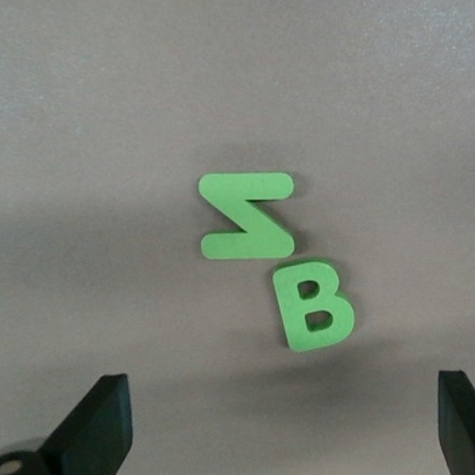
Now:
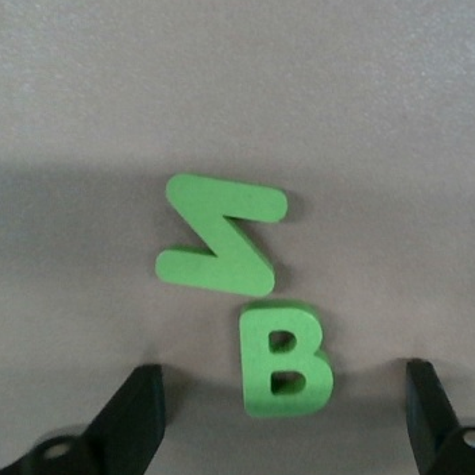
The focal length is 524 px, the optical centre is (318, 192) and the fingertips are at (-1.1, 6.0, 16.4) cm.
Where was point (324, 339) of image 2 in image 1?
[341, 282]
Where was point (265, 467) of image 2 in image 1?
[313, 391]
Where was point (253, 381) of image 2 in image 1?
[291, 323]
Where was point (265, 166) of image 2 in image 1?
[271, 156]
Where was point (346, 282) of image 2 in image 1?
[350, 236]
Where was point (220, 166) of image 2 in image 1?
[237, 163]
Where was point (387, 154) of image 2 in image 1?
[364, 130]
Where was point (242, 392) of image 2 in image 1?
[284, 332]
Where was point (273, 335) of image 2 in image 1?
[300, 285]
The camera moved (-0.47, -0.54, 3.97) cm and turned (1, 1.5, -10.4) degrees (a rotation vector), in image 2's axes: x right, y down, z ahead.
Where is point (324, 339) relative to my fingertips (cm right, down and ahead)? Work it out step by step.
Match in image 1: (341, 282)
Lens distortion: small
Without the rotation = (341, 282) rotated by (-1, -1.5, 10.4) degrees = (310, 293)
Shift in y = 293 - 339 = -46 px
Pixels from centre = 293 - 192 = 101 px
Depth = (focal length × move down - pixels from centre × move ahead) / shift = (524 × (-0.54) - 101 × 3.97) / (-46) = (-282.96 - 400.97) / (-46) = -683.93 / (-46) = 14.9 cm
Right of the camera = (x - centre x) × depth / focal length = (324 - 318) × 14.9 / 524 = 0.2 cm
Down from the camera = (y - centre y) × depth / focal length = (339 - 192) × 14.9 / 524 = 4.2 cm
From the fingertips = (right, down, depth) - fingertips = (0.2, 4.2, 14.9) - (-1.1, 6.0, 16.4) = (1.3, -1.8, -1.5) cm
Is that point where the fingertips would close? no
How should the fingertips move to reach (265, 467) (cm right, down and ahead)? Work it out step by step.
Match in image 1: (313, 391)
Lens distortion: small
Without the rotation = (313, 391) rotated by (-1, -1.5, 10.4) degrees = (262, 396)
Shift in y = 396 - 467 = -71 px
Pixels from centre = 396 - 192 = 204 px
Depth = (focal length × move down - pixels from centre × move ahead) / shift = (524 × (-0.54) - 204 × 3.97) / (-71) = (-282.96 - 809.88) / (-71) = -1092.84 / (-71) = 15.4 cm
Right of the camera = (x - centre x) × depth / focal length = (265 - 318) × 15.4 / 524 = -1.6 cm
Down from the camera = (y - centre y) × depth / focal length = (467 - 192) × 15.4 / 524 = 8.1 cm
From the fingertips = (right, down, depth) - fingertips = (-1.6, 8.1, 15.4) - (-1.1, 6.0, 16.4) = (-0.5, 2.1, -1.0) cm
Is that point where the fingertips would close? no
